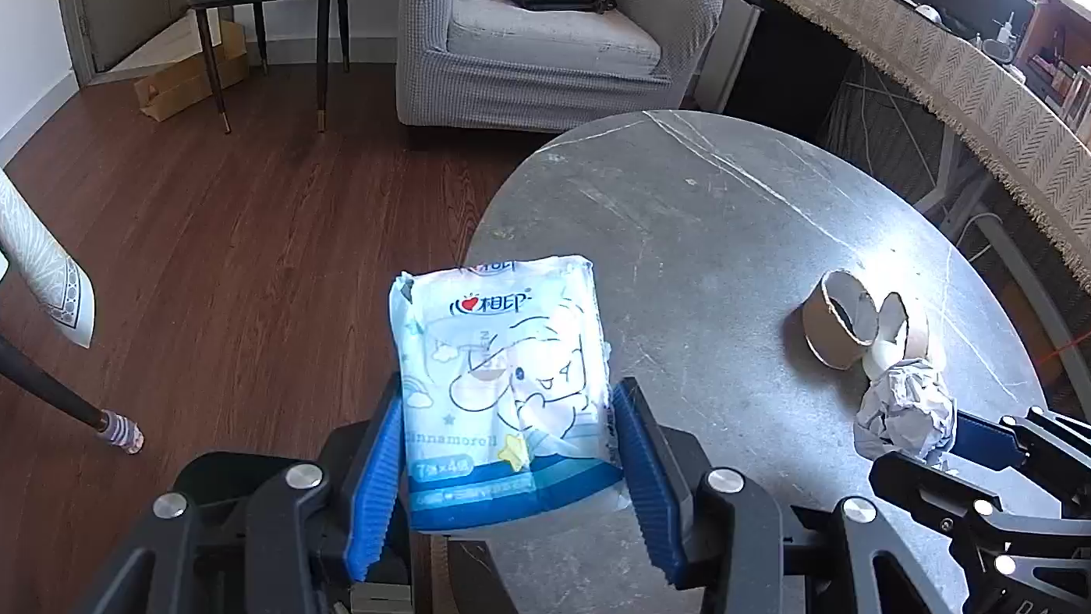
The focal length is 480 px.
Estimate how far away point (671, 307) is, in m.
0.22
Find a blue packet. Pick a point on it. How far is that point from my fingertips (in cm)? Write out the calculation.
Where the fingertips would meet: pixel (511, 389), depth: about 13.1 cm
Blue packet: pixel (509, 431), depth: about 10.3 cm
Ahead = object depth - fingertip depth = 10.3 - 13.1 = -2.8 cm
Right of the fingertips: about 0.0 cm
Down from the fingertips: about 0.3 cm
Distance = sqrt(ahead^2 + right^2 + down^2) = sqrt((-2.8)^2 + 0.0^2 + 0.3^2) = 2.8 cm
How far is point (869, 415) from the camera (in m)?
0.14
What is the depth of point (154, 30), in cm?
168.9
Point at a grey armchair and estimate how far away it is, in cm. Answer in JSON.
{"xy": [479, 62], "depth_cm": 93.7}
